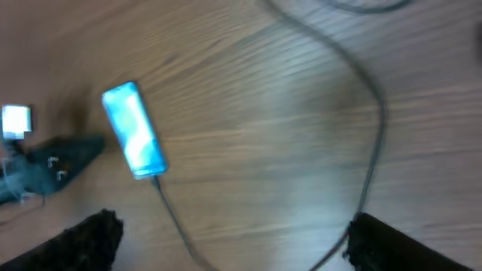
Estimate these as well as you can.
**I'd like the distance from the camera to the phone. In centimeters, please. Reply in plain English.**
The phone has a depth from the camera of 41.6 centimetres.

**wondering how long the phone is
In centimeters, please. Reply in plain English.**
At its longest, the phone measures roughly 15.9 centimetres.

